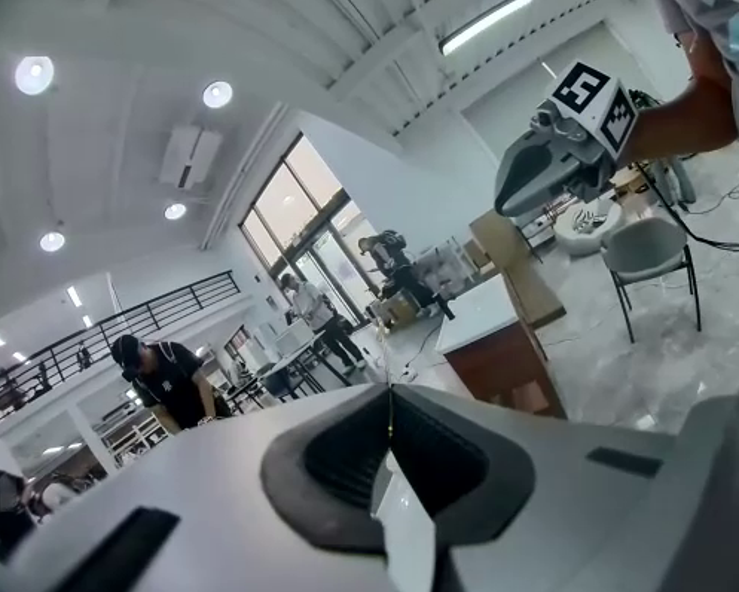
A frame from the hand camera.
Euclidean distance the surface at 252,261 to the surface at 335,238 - 8.8 feet
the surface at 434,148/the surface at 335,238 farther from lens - the surface at 335,238
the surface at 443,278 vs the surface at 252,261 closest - the surface at 443,278
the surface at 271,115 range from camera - 11.1 feet
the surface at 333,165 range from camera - 12.5 feet
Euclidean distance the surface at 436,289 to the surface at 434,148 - 7.4 feet
